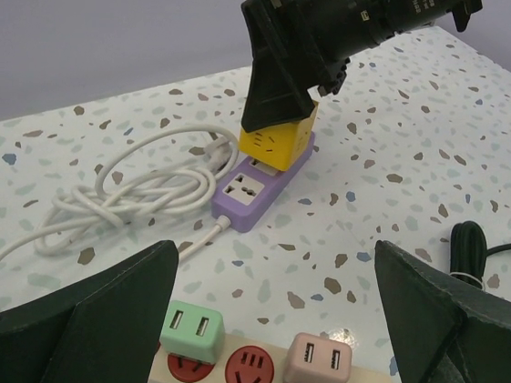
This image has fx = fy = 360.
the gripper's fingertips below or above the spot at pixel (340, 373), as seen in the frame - above
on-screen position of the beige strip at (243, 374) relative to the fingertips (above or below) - below
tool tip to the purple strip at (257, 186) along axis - 17.6 cm
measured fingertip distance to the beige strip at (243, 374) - 16.2 cm
